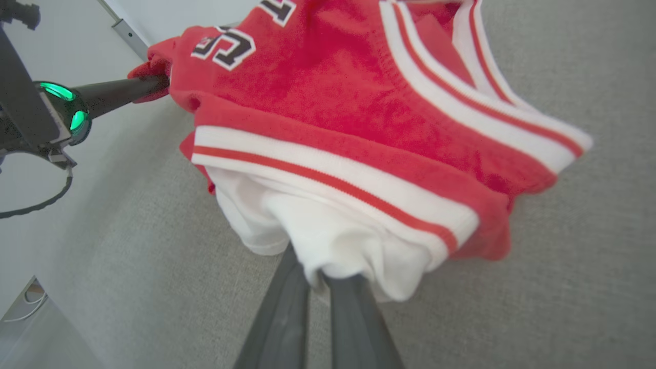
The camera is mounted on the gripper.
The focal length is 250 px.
Which of pixel (x=482, y=65) and pixel (x=104, y=129) is at the front, depth-wise?
Options: pixel (x=482, y=65) | pixel (x=104, y=129)
pixel (x=482, y=65)
What distance separates pixel (x=446, y=54) from the camera?
Options: 0.122 m | 0.556 m | 0.261 m
0.122 m
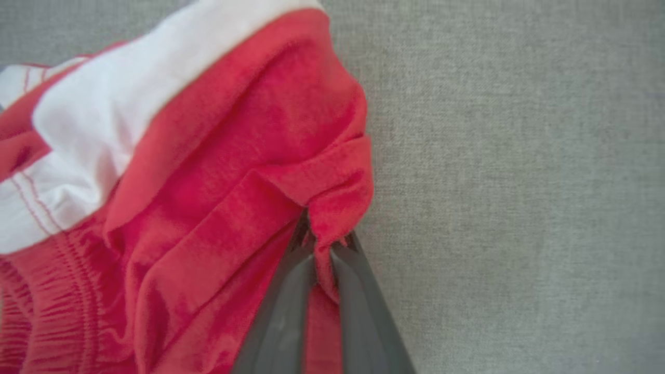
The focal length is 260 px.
What distance separates pixel (x=578, y=76) from the camera?
Options: 0.098 m | 0.065 m
0.098 m
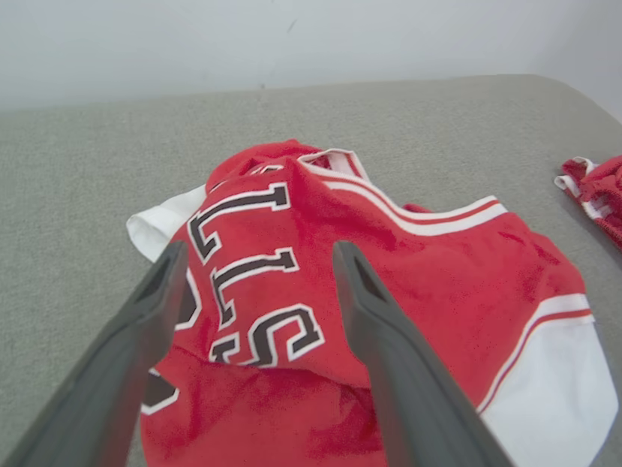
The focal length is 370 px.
What distance separates pixel (x=292, y=445) from the camera?
Options: 0.148 m | 0.097 m
0.148 m
